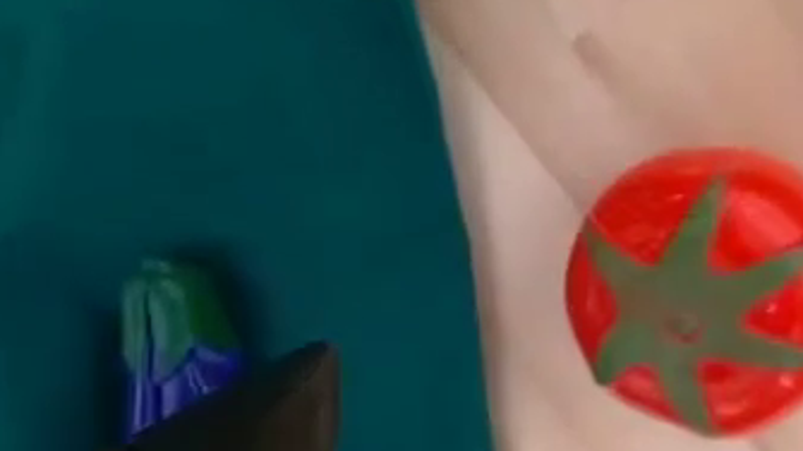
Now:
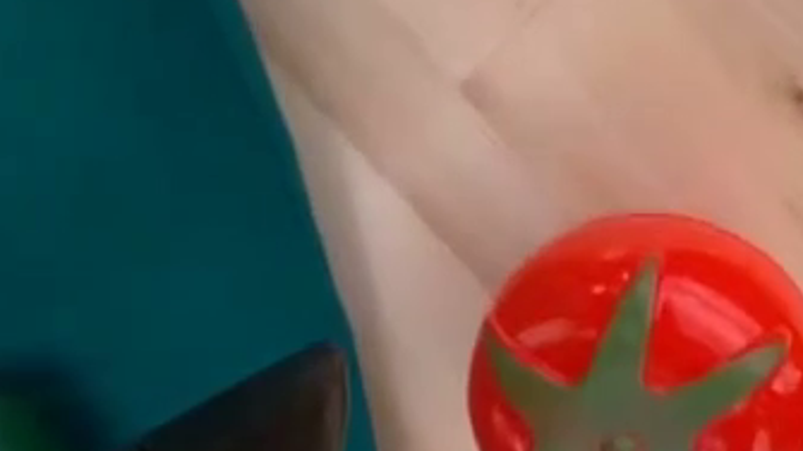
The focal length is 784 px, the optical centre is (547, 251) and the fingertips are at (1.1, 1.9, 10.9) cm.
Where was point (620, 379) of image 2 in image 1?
[689, 264]
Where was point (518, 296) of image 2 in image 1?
[613, 201]
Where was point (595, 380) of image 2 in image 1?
[669, 264]
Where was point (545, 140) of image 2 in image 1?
[641, 92]
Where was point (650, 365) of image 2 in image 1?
[714, 255]
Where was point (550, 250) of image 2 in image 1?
[638, 169]
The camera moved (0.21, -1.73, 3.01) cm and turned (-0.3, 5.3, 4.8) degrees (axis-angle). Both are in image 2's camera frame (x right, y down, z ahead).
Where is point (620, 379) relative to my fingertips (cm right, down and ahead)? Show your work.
In image 1: (689, 264)
Lens distortion: small
With the camera's turn undone = (689, 264) rotated by (0.3, -5.3, -4.8) degrees = (616, 251)
Disparity in y = 251 - 379 = -128 px
Pixels from centre = 251 - 251 = 0 px
Depth = (focal length · move down - pixels from centre · move ahead) / disparity = (784 · (-1.73) - 0 · 3.01) / (-128) = (-1356.32 - 0) / (-128) = -1356.32 / (-128) = 10.6 cm
Right of the camera = (x - centre x) · depth / focal length = (620 - 547) · 10.6 / 784 = 1.0 cm
Down from the camera = (y - centre y) · depth / focal length = (379 - 251) · 10.6 / 784 = 1.7 cm
From the fingertips = (right, down, depth) - fingertips = (1.0, 1.7, 10.6) - (1.1, 1.9, 10.9) = (-0.1, -0.2, -0.3) cm
Is that point where the fingertips would close? yes
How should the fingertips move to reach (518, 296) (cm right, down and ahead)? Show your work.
In image 1: (613, 201)
Lens distortion: small
With the camera's turn undone = (613, 201) rotated by (0.3, -5.3, -4.8) degrees = (536, 195)
Disparity in y = 195 - 296 = -101 px
Pixels from centre = 195 - 251 = -56 px
Depth = (focal length · move down - pixels from centre · move ahead) / disparity = (784 · (-1.73) - (-56) · 3.01) / (-101) = (-1356.32 - (-168.56)) / (-101) = -1187.76 / (-101) = 11.8 cm
Right of the camera = (x - centre x) · depth / focal length = (518 - 547) · 11.8 / 784 = -0.4 cm
Down from the camera = (y - centre y) · depth / focal length = (296 - 251) · 11.8 / 784 = 0.7 cm
From the fingertips = (right, down, depth) - fingertips = (-0.4, 0.7, 11.8) - (1.1, 1.9, 10.9) = (-1.5, -1.2, 0.9) cm
Is that point where the fingertips would close? maybe
